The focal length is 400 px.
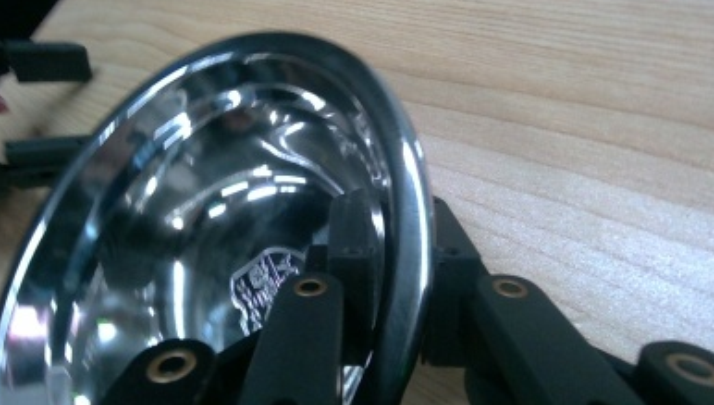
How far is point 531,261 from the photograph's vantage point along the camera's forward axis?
0.346 feet

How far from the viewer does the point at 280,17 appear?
7.73 inches

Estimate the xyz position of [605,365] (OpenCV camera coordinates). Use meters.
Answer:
(0.033, 0.021, 0.053)

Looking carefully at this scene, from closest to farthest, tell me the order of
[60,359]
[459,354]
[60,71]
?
[459,354] → [60,359] → [60,71]

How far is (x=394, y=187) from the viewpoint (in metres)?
0.082

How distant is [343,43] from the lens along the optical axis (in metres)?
0.169

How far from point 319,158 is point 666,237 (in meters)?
0.100

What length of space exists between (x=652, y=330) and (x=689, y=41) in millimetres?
79

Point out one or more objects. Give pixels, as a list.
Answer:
- bowl [198,239]

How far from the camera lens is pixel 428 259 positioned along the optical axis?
75mm

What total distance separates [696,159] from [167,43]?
0.253m

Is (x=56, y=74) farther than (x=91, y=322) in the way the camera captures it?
Yes

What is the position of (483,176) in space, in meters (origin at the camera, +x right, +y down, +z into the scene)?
(0.038, -0.008, 0.120)

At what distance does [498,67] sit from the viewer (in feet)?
0.434

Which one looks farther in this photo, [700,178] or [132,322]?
[132,322]

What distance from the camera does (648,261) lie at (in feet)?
0.310

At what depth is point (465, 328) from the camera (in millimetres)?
74
